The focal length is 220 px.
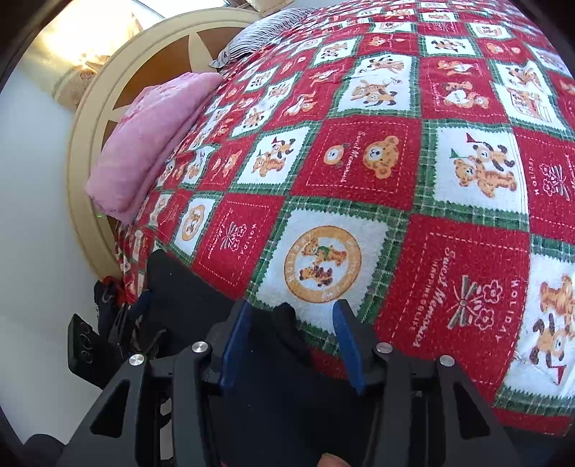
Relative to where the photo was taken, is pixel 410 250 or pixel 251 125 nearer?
pixel 410 250

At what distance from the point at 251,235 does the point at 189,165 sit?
0.271 m

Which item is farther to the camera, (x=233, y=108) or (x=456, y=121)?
(x=233, y=108)

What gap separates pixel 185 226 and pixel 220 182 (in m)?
0.075

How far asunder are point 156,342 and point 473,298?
0.270 m

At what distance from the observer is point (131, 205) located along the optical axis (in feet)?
1.601

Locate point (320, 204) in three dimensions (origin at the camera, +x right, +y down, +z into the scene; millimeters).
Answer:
(22, -30, 152)

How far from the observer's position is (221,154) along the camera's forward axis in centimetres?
29.1

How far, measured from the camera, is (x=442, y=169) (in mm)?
112

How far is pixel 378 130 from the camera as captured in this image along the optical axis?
14.9 centimetres

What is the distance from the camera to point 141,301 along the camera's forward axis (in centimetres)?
23.8

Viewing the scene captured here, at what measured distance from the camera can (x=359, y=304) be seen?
0.375ft

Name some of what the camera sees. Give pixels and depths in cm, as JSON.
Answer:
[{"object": "pants", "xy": [191, 297], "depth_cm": 17.0}]

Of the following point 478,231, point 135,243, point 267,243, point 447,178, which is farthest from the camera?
point 135,243

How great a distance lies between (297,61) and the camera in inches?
12.09

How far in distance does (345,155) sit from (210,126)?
377 millimetres

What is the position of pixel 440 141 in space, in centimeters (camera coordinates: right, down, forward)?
(10.8, -7.6, 11.8)

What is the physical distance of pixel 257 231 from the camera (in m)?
0.177
